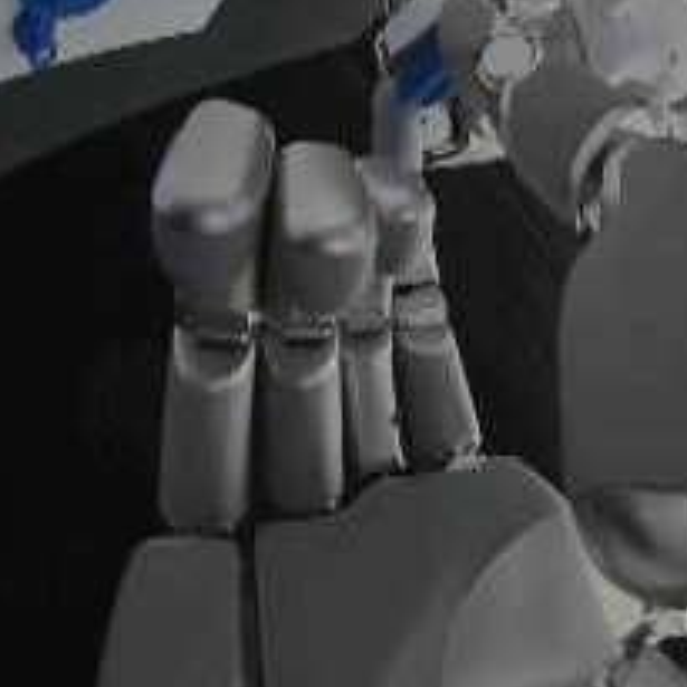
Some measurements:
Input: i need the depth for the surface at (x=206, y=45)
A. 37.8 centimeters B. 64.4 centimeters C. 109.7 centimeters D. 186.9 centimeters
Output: A
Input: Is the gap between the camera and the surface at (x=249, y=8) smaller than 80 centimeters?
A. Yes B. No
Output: A
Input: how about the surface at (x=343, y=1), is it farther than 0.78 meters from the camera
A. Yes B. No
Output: B
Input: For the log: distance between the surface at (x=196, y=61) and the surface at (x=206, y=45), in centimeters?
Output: 2.0 centimeters
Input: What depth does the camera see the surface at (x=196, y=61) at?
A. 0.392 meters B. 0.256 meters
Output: A
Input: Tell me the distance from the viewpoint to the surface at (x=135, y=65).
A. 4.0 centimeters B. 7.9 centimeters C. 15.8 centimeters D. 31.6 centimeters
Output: D
